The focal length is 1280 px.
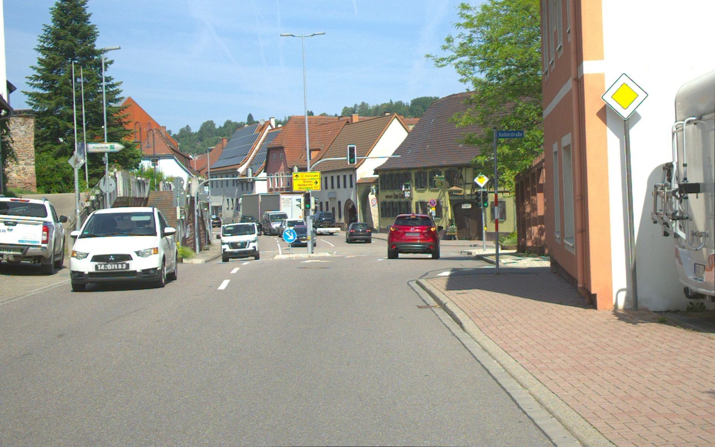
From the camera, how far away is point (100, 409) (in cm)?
951

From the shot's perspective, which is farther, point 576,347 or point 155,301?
point 155,301

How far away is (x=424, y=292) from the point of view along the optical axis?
22.6 m

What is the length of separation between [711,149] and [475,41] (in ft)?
92.7

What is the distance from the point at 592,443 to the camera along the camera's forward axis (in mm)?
7997

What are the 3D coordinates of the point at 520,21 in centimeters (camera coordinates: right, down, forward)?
(573, -678, 4418)

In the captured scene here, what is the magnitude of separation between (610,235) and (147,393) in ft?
24.4

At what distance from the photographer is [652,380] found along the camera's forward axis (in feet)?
34.3

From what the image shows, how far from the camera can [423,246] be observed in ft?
148

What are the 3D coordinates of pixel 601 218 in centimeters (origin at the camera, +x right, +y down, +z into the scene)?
(306, -1, 1584)

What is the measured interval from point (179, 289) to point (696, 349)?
13.0 meters

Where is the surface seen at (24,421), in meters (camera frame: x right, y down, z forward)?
(-2.34, 1.43, 9.02)

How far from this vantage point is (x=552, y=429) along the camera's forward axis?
8.73 meters

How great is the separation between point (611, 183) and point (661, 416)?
7379mm

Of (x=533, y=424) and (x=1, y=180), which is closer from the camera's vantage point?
(x=533, y=424)

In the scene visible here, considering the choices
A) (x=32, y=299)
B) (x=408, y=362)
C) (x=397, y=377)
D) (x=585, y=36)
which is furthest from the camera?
(x=32, y=299)

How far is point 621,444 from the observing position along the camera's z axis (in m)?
7.95

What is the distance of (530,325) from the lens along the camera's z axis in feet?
50.3

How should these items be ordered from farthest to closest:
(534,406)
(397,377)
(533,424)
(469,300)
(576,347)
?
1. (469,300)
2. (576,347)
3. (397,377)
4. (534,406)
5. (533,424)

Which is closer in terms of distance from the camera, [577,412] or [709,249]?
[577,412]

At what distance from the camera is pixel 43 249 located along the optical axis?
29.6 metres

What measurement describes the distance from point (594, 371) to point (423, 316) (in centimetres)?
670

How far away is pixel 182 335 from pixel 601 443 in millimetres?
7755
